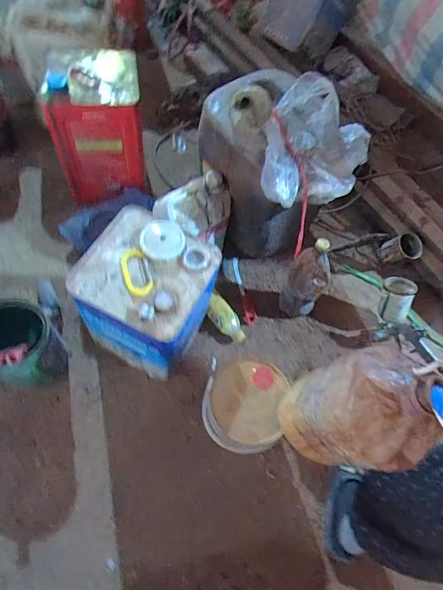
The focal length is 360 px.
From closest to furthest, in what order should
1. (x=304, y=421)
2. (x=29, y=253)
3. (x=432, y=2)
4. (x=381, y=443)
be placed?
(x=381, y=443) → (x=304, y=421) → (x=29, y=253) → (x=432, y=2)

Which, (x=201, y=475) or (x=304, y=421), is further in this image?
(x=201, y=475)

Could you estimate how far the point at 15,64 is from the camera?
117.6cm

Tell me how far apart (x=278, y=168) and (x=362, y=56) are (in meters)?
0.92

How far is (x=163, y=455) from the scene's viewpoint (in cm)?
87.6

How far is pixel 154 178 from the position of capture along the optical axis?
4.078 ft

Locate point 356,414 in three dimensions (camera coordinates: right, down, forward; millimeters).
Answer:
(175, 155, 469)

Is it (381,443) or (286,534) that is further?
(286,534)

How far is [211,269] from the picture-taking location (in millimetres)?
710

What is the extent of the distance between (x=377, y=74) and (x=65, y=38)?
3.465 ft

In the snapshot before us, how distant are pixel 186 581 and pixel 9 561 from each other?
1.205 ft

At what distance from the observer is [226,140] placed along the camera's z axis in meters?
0.83

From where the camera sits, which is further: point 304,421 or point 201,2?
point 201,2

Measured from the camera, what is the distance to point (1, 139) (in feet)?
3.96

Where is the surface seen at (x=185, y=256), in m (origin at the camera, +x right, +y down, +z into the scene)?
(-0.071, -0.076, 0.709)

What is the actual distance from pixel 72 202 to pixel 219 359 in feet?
2.33

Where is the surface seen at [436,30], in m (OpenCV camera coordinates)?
(0.719, -0.885, 1.211)

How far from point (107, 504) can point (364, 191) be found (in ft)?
3.64

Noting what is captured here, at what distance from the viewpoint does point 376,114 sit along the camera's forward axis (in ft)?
4.44

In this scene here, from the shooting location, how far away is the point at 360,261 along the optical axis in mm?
1120

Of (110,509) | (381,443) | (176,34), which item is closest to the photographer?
(381,443)

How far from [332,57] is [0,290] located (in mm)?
1431

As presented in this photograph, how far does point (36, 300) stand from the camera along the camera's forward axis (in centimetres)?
98.2
